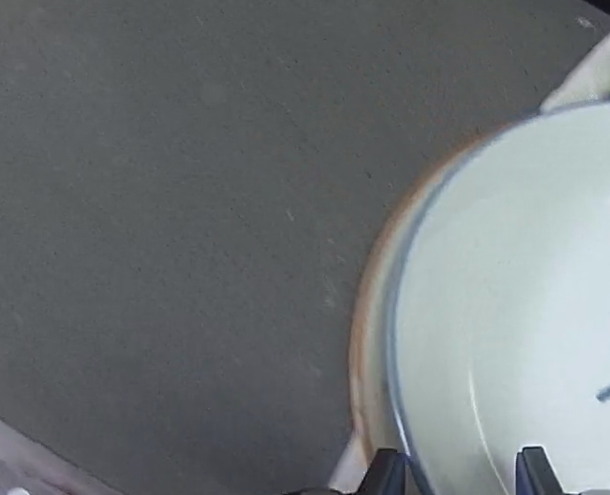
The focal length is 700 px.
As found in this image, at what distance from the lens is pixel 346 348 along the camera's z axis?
220 mm

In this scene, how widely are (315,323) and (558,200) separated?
0.282ft

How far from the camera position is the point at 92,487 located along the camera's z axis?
19.4 cm

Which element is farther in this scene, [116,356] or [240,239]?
[240,239]

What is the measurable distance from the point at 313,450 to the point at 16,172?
0.477 ft

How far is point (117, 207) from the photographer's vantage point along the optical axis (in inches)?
9.36

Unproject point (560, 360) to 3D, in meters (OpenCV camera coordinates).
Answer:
(0.072, 0.032, 0.186)

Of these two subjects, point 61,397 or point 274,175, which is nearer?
point 61,397

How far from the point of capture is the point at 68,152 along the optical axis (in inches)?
9.71

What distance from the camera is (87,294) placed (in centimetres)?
22.2

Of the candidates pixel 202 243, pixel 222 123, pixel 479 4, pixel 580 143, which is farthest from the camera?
pixel 479 4

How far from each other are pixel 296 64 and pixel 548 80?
0.109 metres

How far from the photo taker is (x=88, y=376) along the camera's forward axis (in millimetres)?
209

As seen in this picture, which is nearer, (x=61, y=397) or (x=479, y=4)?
(x=61, y=397)

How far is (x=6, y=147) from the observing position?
24.6 centimetres

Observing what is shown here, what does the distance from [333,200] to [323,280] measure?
3.1 centimetres

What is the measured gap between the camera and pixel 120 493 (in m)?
0.193

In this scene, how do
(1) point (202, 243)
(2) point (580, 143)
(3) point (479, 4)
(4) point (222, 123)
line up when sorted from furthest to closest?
(3) point (479, 4) → (4) point (222, 123) → (1) point (202, 243) → (2) point (580, 143)

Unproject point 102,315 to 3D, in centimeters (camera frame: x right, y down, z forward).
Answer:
(-6.6, 2.1, 21.9)

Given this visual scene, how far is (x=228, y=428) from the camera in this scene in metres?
0.205

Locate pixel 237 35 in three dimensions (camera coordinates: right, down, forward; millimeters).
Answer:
(-30, -87, 280)

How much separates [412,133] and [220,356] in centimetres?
11.3
